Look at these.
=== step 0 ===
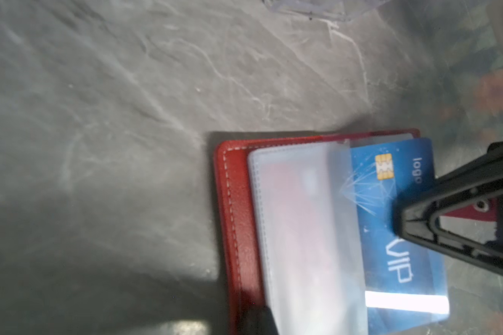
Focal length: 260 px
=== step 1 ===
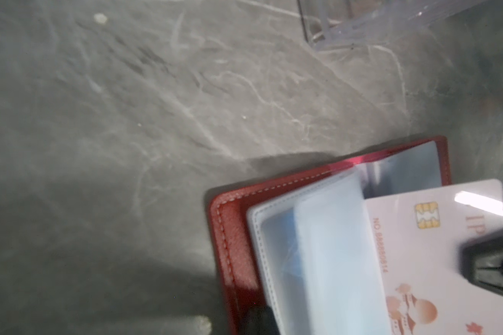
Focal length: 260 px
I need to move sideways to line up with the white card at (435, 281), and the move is 82 millimetres right.
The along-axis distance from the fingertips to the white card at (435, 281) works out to 23 millimetres.
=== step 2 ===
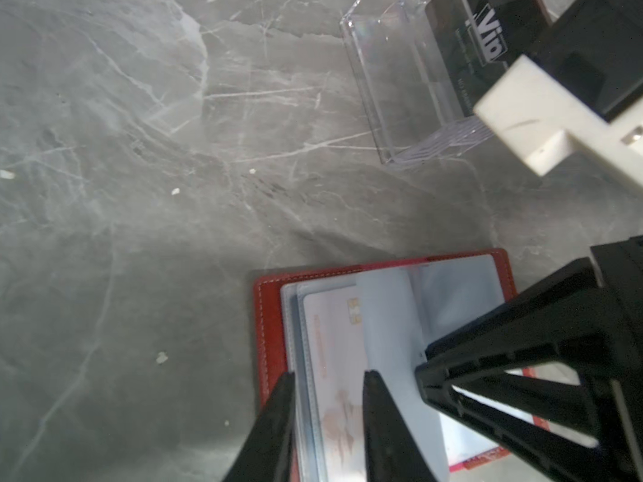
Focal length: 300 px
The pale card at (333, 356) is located 61 millimetres from the end effector's fingertips.
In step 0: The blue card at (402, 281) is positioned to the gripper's right.
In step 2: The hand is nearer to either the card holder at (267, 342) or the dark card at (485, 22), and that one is the card holder.
